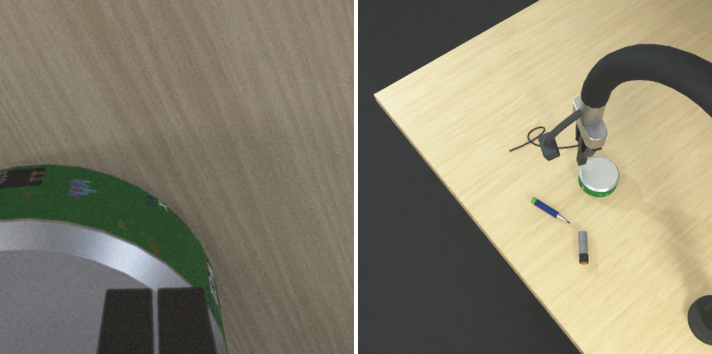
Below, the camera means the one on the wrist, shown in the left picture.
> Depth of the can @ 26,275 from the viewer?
12 cm.
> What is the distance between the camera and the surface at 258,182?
15 cm.
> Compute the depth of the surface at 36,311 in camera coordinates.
12 cm.
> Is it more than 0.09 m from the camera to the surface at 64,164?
Yes.
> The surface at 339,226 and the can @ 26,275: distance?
8 cm.
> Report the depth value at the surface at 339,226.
16 cm.
